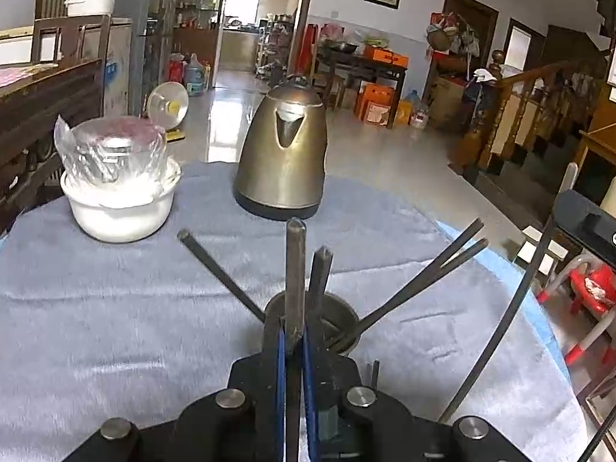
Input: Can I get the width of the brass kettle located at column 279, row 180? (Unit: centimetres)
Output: The brass kettle located at column 279, row 180: about 13.4 centimetres.
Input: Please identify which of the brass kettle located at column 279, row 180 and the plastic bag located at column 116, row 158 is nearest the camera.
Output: The plastic bag.
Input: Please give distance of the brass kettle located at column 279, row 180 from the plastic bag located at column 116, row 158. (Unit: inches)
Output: Close to 10.2 inches.
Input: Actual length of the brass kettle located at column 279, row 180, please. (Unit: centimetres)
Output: Maybe 22.9 centimetres.
